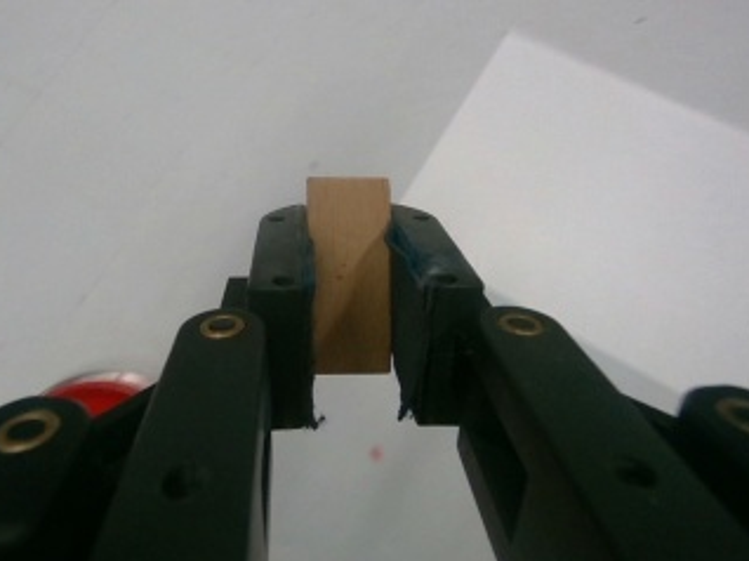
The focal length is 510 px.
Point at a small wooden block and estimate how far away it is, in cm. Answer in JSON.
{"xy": [347, 201], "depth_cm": 10.4}
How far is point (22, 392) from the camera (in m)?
0.200
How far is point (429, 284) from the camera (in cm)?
8.3
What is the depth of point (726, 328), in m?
0.181
